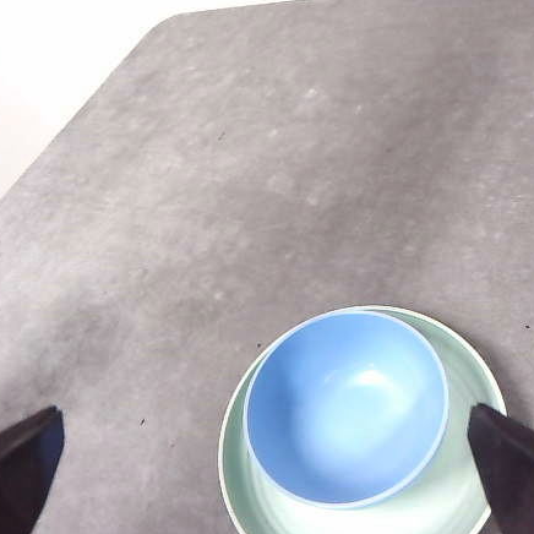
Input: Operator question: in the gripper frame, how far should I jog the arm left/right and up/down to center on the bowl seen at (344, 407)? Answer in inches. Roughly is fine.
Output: right 2 in, down 6 in
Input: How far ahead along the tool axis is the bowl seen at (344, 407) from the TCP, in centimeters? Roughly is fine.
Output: 24 cm
